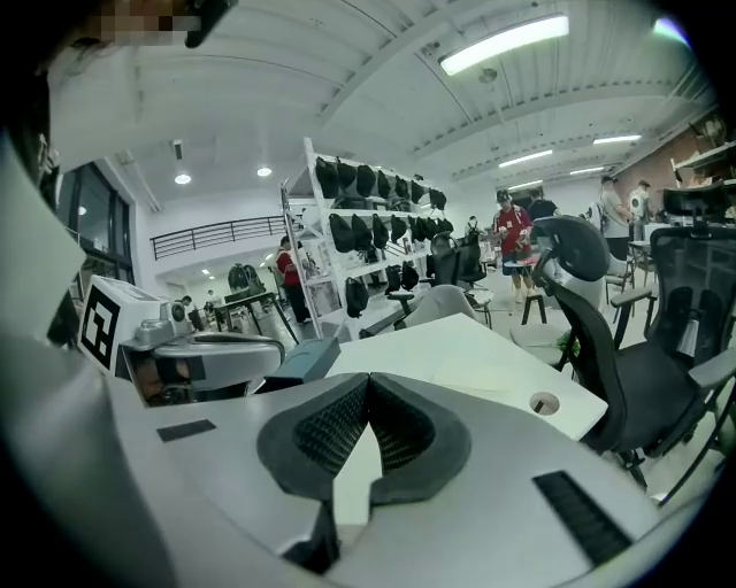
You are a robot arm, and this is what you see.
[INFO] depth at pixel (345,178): 1.108 metres
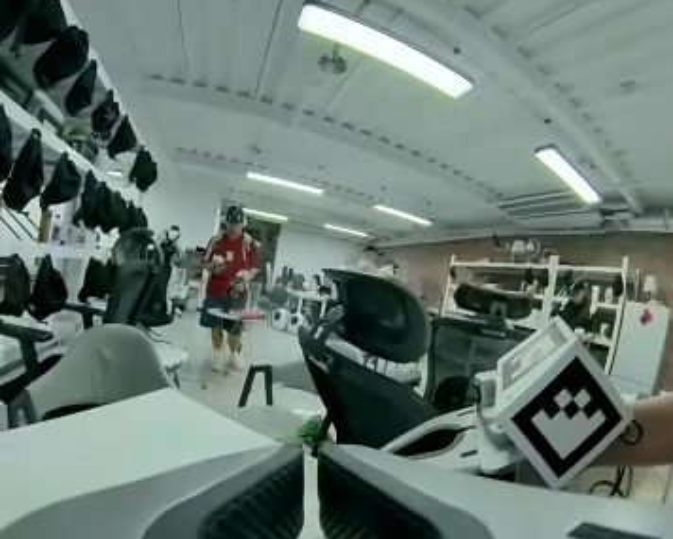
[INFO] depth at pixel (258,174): 4.175 metres
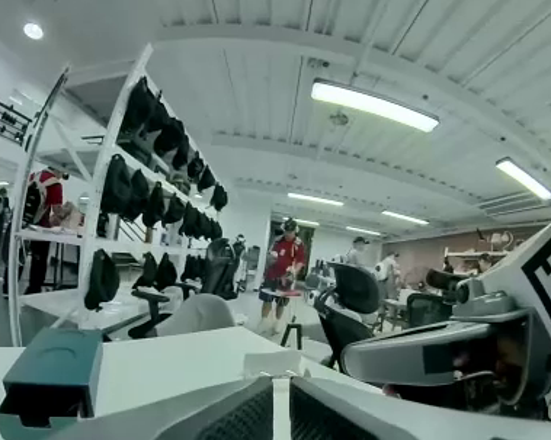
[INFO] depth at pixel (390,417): 0.049 metres
